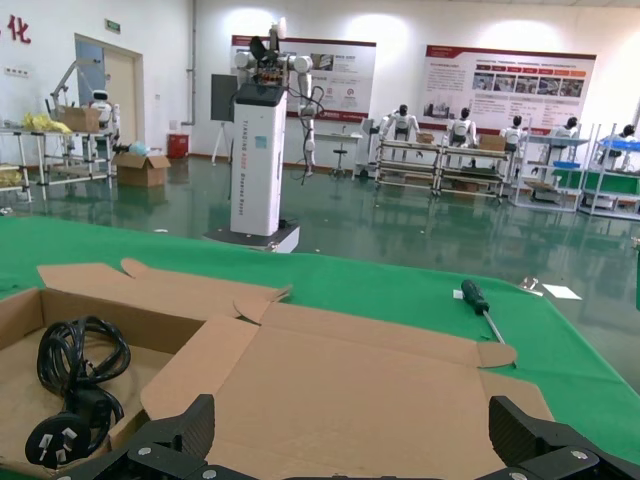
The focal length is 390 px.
Q: Tell me if the point at (377,21) is beyond 8 feet from the camera.
A: yes
Q: Point to the screwdriver, then give the depth in feet.
A: (478,304), 2.1 feet
